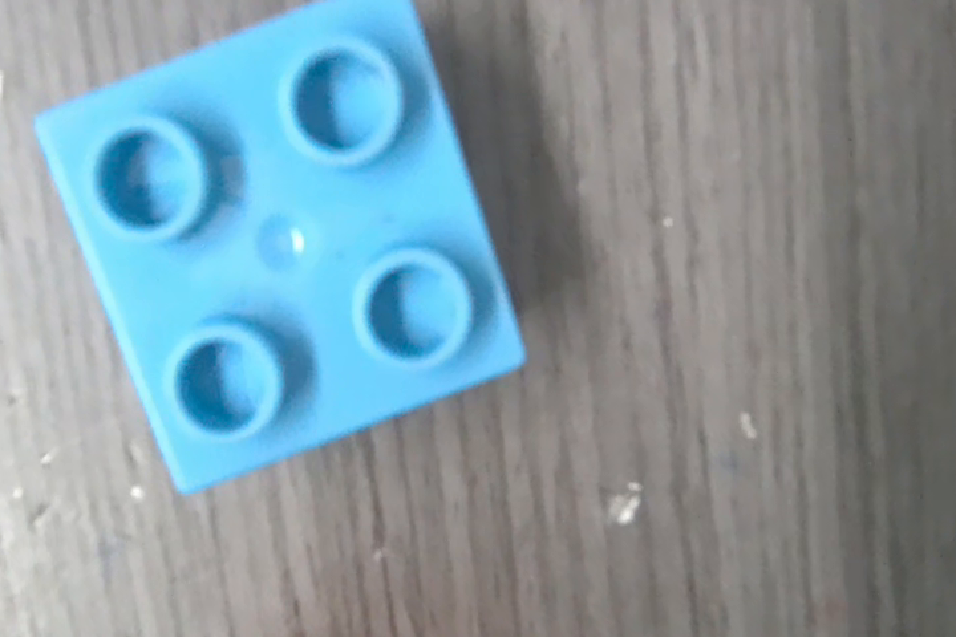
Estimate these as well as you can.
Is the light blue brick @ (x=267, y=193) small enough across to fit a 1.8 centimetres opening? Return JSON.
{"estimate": false}
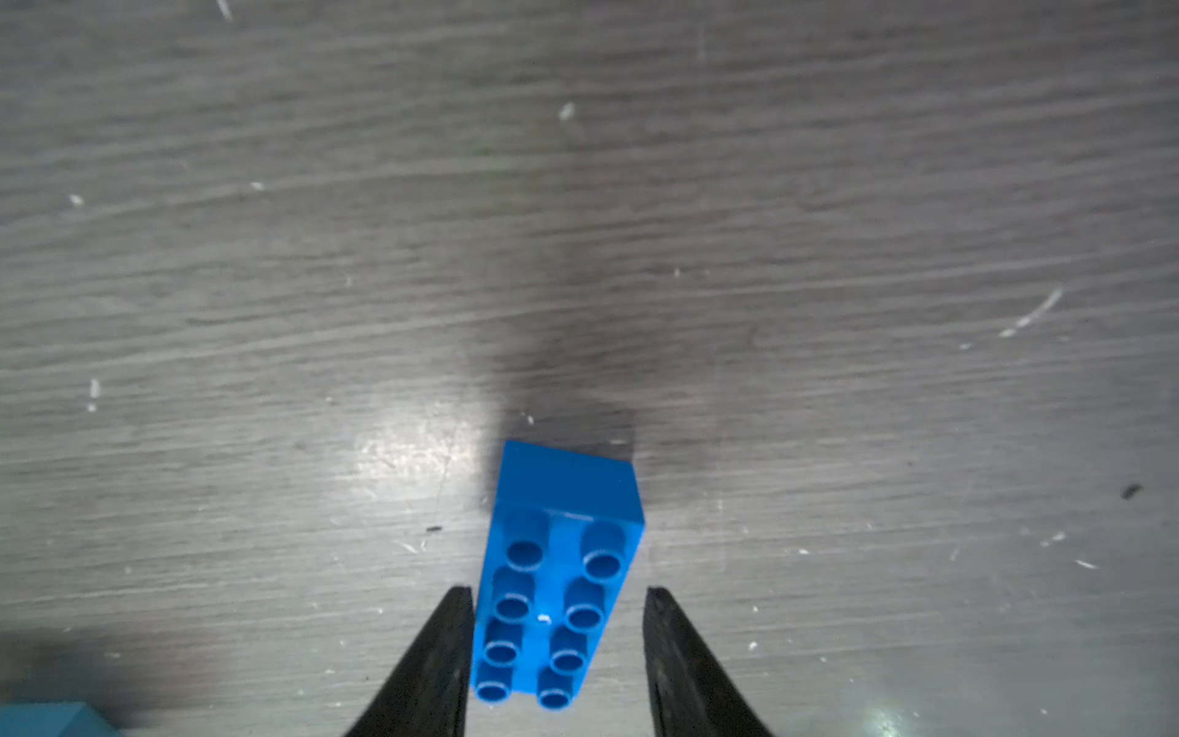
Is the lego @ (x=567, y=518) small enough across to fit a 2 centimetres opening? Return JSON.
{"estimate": false}
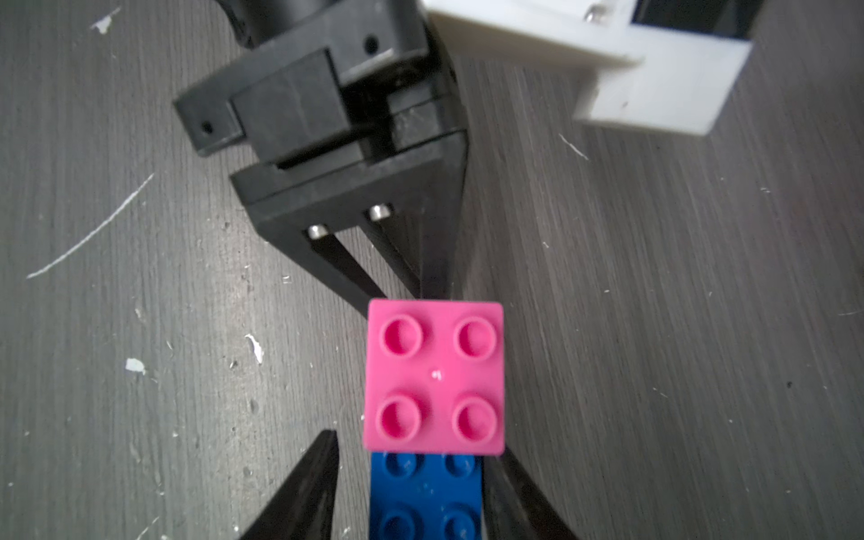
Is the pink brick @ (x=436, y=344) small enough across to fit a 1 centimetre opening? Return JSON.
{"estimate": false}
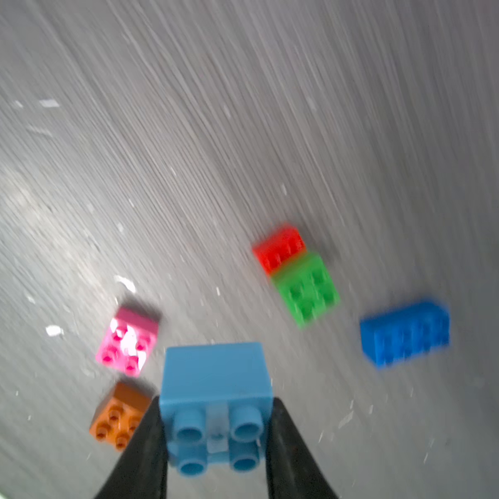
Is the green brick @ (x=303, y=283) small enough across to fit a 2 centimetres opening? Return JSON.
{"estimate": false}
